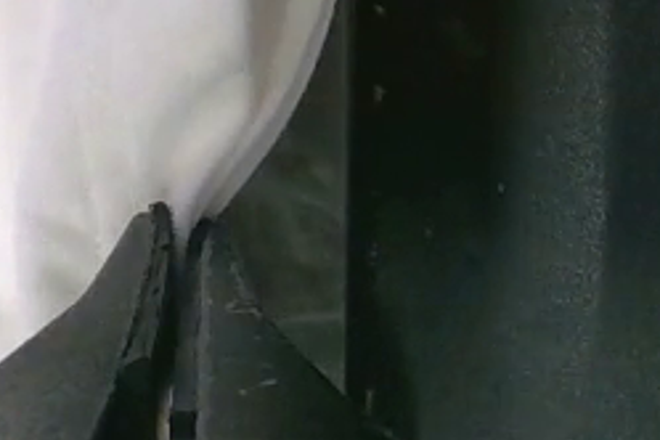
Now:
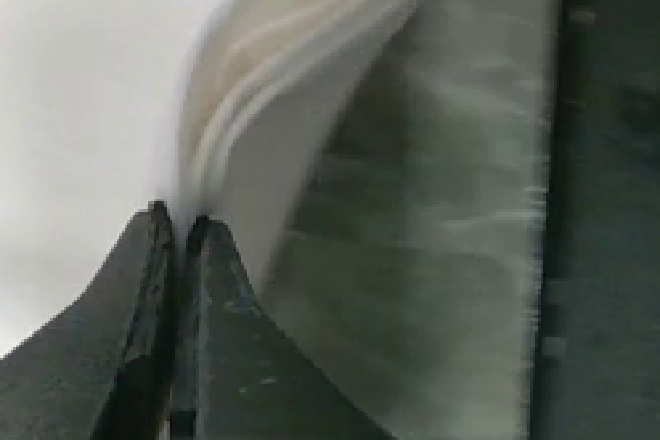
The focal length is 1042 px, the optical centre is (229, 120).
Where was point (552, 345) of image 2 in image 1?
hidden
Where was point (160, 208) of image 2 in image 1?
on the gripper
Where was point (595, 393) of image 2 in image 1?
out of view
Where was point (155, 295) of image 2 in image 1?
on the gripper
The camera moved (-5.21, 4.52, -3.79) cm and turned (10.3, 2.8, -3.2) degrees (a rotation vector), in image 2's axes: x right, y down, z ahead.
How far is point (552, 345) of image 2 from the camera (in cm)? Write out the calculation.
In image 1: hidden, so can't triangulate
Depth by eye ~ 20.1 cm
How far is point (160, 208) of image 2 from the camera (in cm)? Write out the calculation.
In image 1: it moves with the camera, so can't triangulate
Depth by eye ~ 14.9 cm
